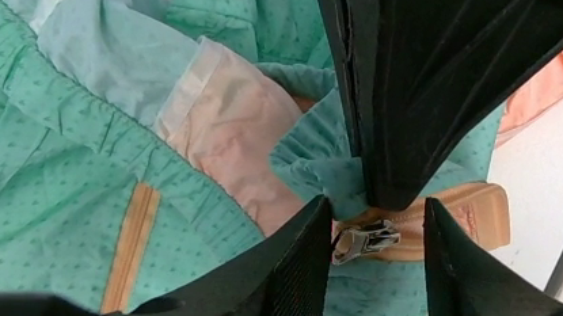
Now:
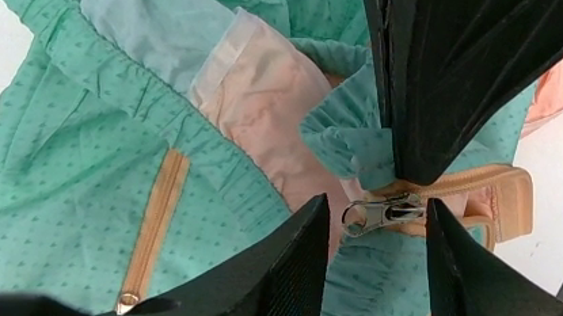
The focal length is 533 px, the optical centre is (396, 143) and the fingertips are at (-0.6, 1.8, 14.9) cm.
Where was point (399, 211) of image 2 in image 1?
[374, 239]
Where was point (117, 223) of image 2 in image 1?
[87, 259]
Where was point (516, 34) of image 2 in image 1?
[480, 58]
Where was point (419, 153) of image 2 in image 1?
[391, 181]
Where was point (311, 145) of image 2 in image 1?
[281, 177]
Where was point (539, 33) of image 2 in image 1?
[503, 55]
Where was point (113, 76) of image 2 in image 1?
[75, 113]
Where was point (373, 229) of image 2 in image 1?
[352, 258]
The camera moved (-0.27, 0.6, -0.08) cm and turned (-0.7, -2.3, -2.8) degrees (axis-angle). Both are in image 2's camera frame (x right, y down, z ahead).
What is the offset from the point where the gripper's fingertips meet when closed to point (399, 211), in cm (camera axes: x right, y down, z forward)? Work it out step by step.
Same point in image 1: (374, 239)
Lens distortion: small
With the camera's turn undone = (374, 239) rotated by (0.7, 2.3, 2.8) degrees = (391, 232)
Disparity in y = 232 - 211 = 21 px
Pixels from centre = 232 - 143 = 89 px
Depth = (focal length × move down - pixels from centre × move ahead) / disparity = (533 × 0.6 - 89 × (-0.08)) / 21 = (319.8 - (-7.12)) / 21 = 326.92 / 21 = 15.6 cm
Right of the camera = (x - centre x) × depth / focal length = (399 - 396) × 15.6 / 533 = 0.1 cm
Down from the camera = (y - centre y) × depth / focal length = (211 - 143) × 15.6 / 533 = 2.0 cm
Offset = (right, down, depth) - fingertips = (0.1, 2.0, 15.6) - (-0.6, 1.8, 14.9) = (0.7, 0.2, 0.7) cm
If I closed now, would that point be between the fingertips? yes
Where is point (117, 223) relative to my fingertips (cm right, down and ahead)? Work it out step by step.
Same point in image 1: (87, 259)
Lens distortion: small, but there's too little parallax to triangulate reliably
Depth by eye ≈ 24.4 cm
Right of the camera = (x - centre x) × depth / focal length = (117 - 396) × 24.4 / 533 = -12.8 cm
Down from the camera = (y - centre y) × depth / focal length = (223 - 143) × 24.4 / 533 = 3.7 cm
Offset = (right, down, depth) - fingertips = (-12.8, 3.7, 24.4) - (-0.6, 1.8, 14.9) = (-12.2, 1.9, 9.5) cm
If I closed now, would that point be between the fingertips? no
